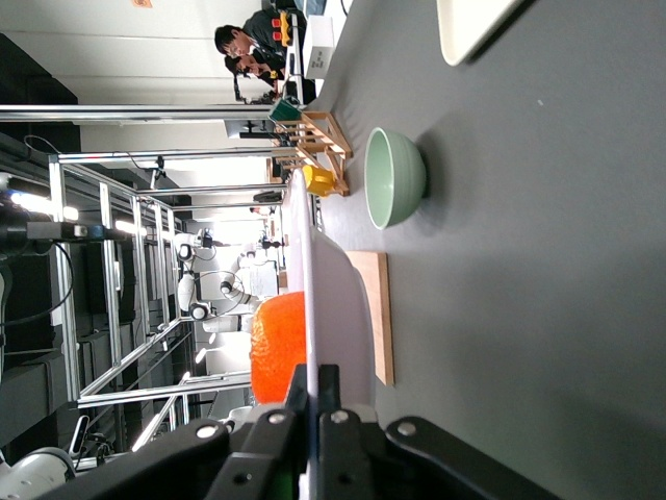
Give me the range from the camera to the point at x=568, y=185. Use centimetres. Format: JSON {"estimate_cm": 28.0}
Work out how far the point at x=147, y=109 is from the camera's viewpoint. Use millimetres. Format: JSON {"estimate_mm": 1346}
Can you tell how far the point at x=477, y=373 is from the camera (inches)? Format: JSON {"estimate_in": 16.6}
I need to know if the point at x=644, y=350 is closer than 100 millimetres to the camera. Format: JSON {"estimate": false}
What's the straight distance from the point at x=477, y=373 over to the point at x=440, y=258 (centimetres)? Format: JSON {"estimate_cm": 14.1}
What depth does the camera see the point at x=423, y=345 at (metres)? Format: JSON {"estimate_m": 0.575}
